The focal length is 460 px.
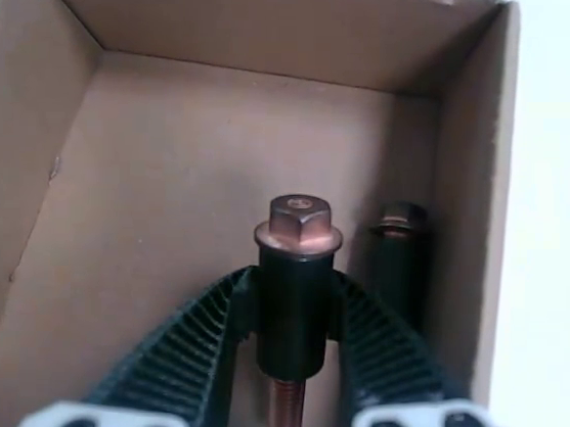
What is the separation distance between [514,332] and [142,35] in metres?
0.17

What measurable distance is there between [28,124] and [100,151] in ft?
0.09

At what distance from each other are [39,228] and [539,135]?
18.9cm

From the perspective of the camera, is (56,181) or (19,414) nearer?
(19,414)

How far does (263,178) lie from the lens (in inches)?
6.78

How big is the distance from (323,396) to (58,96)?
5.63 inches

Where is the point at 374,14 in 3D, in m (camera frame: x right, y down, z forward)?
(0.027, -0.060, 0.138)

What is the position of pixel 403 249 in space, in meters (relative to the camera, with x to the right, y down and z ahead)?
(0.037, 0.011, 0.142)

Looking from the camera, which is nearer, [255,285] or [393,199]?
[255,285]

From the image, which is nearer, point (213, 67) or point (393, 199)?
point (393, 199)

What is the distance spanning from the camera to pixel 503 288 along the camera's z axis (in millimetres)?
153

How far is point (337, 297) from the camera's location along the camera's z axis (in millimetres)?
121

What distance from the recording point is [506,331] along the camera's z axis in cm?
14.9

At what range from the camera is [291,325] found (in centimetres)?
12.1

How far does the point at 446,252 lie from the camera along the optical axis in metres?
0.14

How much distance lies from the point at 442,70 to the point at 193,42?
0.294ft

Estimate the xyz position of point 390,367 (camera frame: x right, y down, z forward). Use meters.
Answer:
(0.021, 0.031, 0.091)

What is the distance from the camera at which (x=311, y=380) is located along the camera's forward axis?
0.15 m

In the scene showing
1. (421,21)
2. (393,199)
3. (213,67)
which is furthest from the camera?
(213,67)

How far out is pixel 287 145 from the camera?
0.17 metres

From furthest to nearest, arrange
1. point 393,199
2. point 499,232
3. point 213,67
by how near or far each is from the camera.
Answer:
point 213,67, point 393,199, point 499,232

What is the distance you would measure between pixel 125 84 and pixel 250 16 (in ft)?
0.22

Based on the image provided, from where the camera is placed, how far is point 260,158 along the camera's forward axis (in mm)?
175
